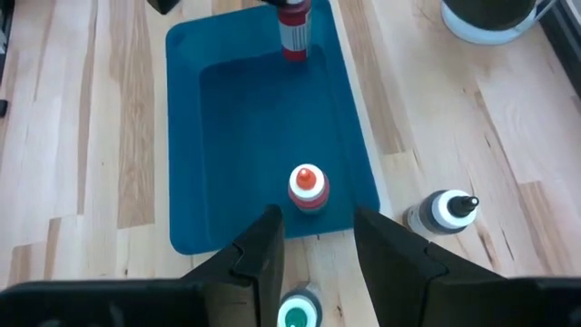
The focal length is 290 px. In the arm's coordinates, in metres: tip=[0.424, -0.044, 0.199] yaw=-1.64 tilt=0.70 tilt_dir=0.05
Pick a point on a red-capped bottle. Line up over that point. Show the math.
Red-capped bottle: at (293, 13)
Going straight down, the gripper lands at: (323, 248)
Error right in the image ~ -0.019 m
Error up in the image ~ 0.204 m
Image right, in the arm's axes = (cos(yaw), sin(yaw)) = (cos(-1.64), sin(-1.64)) = (-0.069, -0.998)
Image up, in the arm's axes = (-sin(yaw), cos(yaw)) = (0.998, -0.069)
Move = error right * image right + error up * image up = -0.019 * (-0.069, -0.998) + 0.204 * (0.998, -0.069) = (0.205, 0.005) m
New position = tip + move = (0.424, -0.044) + (0.205, 0.005) = (0.629, -0.039) m
Distance to move = sqrt(0.205**2 + 0.005**2) = 0.205 m
Lined up before moving (within 0.02 m)? 0.205 >= 0.02, so no
